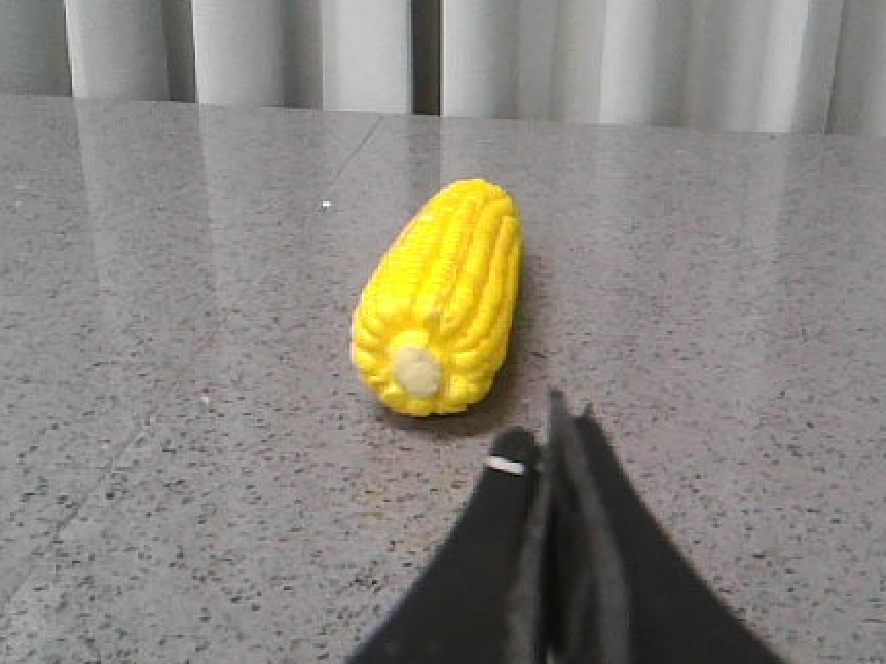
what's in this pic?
A yellow corn cob, possibly a toy, lies on a shiny speckled grey surface with dark gripper fingers in the foreground and pale vertical folds or panels behind.

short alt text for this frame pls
Yellow corn cob on speckled surface

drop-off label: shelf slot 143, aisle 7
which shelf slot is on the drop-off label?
The label says shelf slot 143.

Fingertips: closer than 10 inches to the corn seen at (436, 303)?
yes

